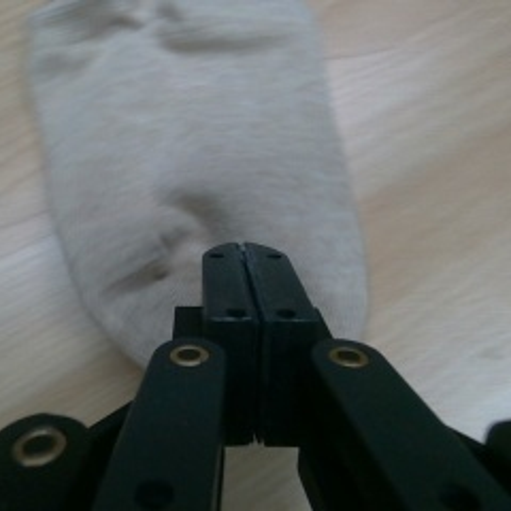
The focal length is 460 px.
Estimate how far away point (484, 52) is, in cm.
14.3
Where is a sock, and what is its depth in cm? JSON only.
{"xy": [194, 154], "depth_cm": 11.8}
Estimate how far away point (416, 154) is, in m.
0.133
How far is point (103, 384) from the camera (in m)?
0.114
